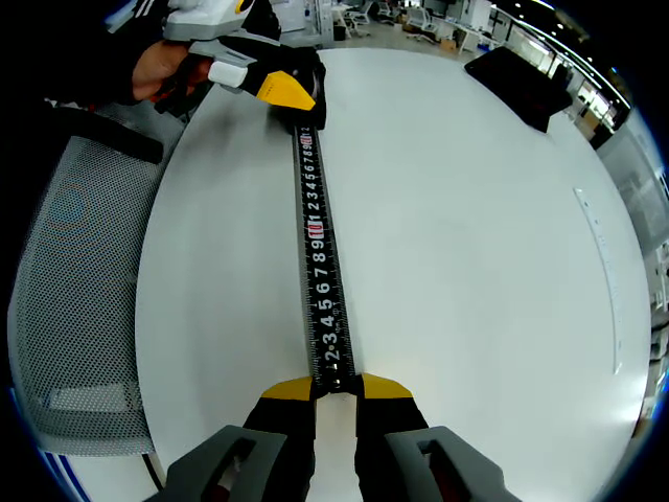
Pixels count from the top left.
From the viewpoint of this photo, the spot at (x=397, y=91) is 21.6 cm away.
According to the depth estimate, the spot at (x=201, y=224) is 16.3 cm from the camera.
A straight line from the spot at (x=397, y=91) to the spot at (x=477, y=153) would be 13.4 cm long.
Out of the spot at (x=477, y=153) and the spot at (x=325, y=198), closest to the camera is the spot at (x=325, y=198).
